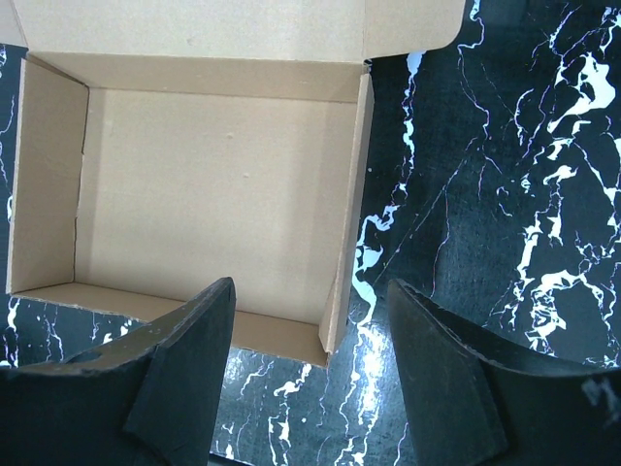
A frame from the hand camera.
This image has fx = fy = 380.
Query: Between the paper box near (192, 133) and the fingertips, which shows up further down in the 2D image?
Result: The fingertips are further down in the 2D image.
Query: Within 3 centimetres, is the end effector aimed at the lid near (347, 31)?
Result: no
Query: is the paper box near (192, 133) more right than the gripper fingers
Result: no
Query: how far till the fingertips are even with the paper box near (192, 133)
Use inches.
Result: 7.6 inches from the fingertips.
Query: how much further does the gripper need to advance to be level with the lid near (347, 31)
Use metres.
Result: I'd say 0.157 metres.
